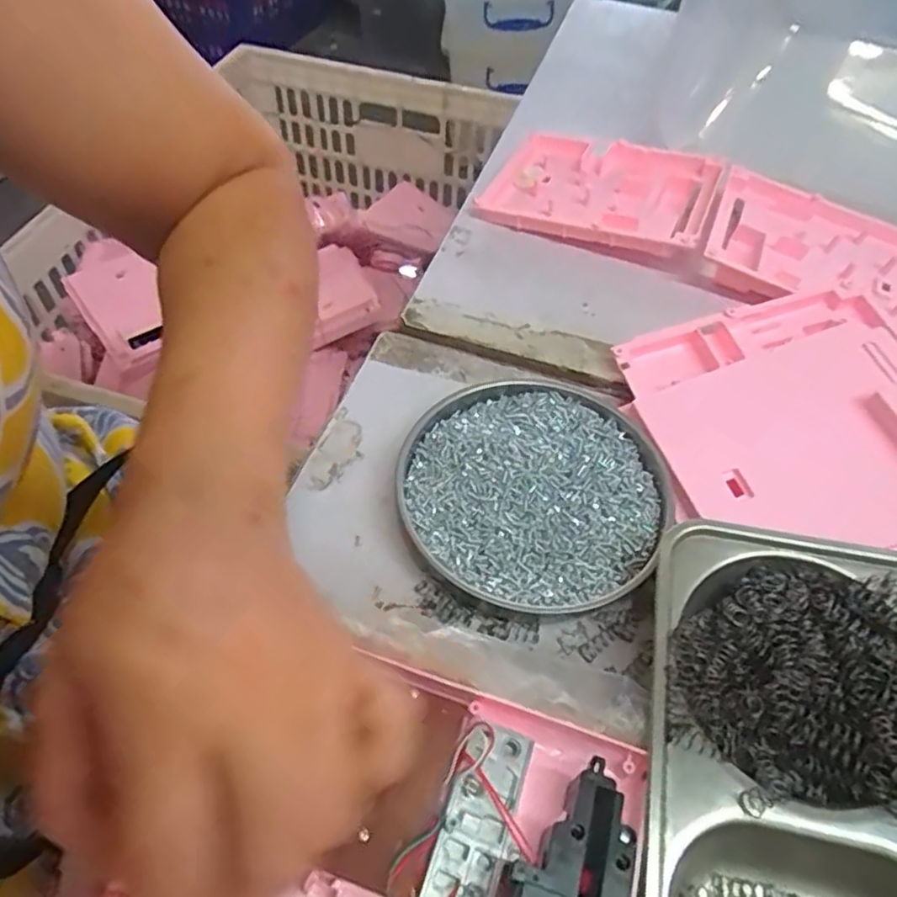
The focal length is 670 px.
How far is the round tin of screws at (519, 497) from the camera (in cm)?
34.6
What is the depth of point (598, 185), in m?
0.48
